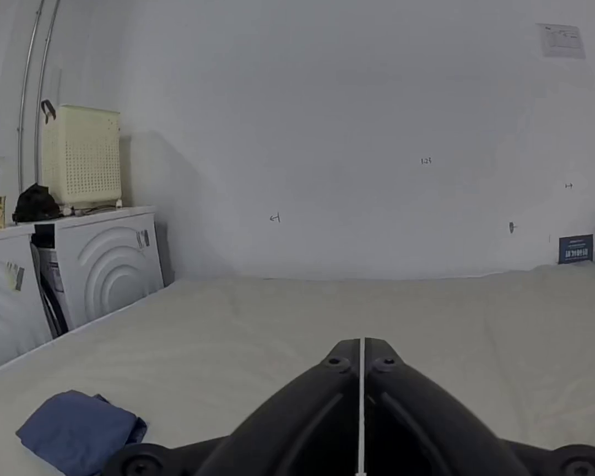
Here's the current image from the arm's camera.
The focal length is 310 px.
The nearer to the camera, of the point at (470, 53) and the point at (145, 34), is the point at (470, 53).
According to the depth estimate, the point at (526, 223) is 39.5 inches from the camera.
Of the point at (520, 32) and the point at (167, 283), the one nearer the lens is the point at (520, 32).
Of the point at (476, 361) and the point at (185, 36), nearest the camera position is the point at (476, 361).
